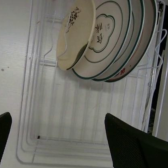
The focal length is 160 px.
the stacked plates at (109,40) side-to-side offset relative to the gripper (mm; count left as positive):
-87
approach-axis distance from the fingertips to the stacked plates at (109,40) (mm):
185
